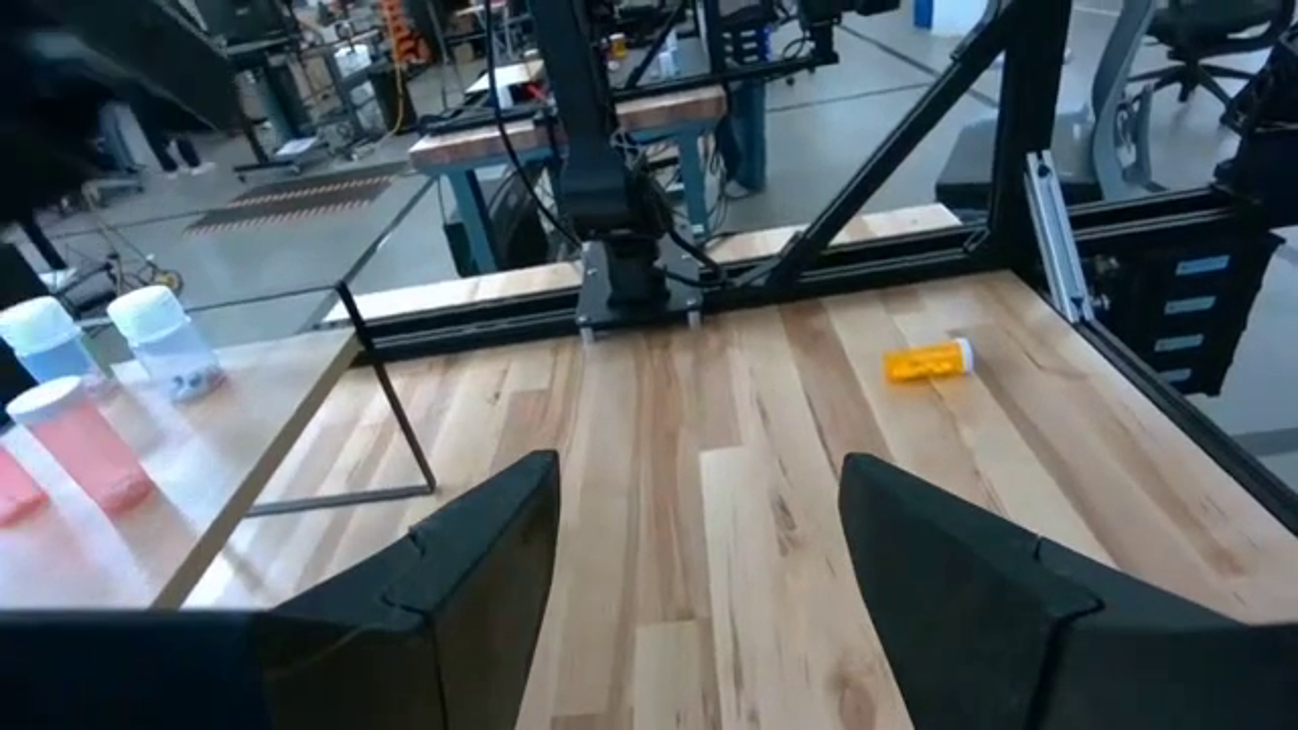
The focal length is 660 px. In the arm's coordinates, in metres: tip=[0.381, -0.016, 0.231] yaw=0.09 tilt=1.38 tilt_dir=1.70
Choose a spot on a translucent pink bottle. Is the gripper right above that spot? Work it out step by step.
Translucent pink bottle: at (51, 408)
Going straight down, the gripper lands: below the image
Offset right in the image ≈ -0.274 m
Offset up in the image ≈ 0.141 m
Image right, in the arm's axes = (cos(yaw), sin(yaw)) = (cos(0.09), sin(0.09)) = (0.996, 0.090)
Image up, in the arm's axes = (-sin(yaw), cos(yaw)) = (-0.090, 0.996)
Move = offset right * image right + offset up * image up = -0.274 * (0.996, 0.090) + 0.141 * (-0.090, 0.996) = (-0.286, 0.116) m
Goal = tip + move = (0.381, -0.016) + (-0.286, 0.116) = (0.095, 0.100) m
Length of the move = sqrt((-0.286)^2 + 0.116^2) = 0.309 m
Lined up (within 0.02 m)? 0.309 >= 0.02, so no
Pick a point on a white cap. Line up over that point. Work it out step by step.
White cap: at (147, 313)
Going straight down, the gripper lands: below the image
Offset right in the image ≈ -0.298 m
Offset up in the image ≈ 0.236 m
Image right, in the arm's axes = (cos(yaw), sin(yaw)) = (cos(0.09), sin(0.09)) = (0.996, 0.090)
Image up, in the arm's axes = (-sin(yaw), cos(yaw)) = (-0.090, 0.996)
Move = offset right * image right + offset up * image up = -0.298 * (0.996, 0.090) + 0.236 * (-0.090, 0.996) = (-0.318, 0.208) m
Goal = tip + move = (0.381, -0.016) + (-0.318, 0.208) = (0.063, 0.192) m
Length of the move = sqrt((-0.318)^2 + 0.208^2) = 0.380 m
Already lined up (within 0.02 m)? 0.380 >= 0.02, so no
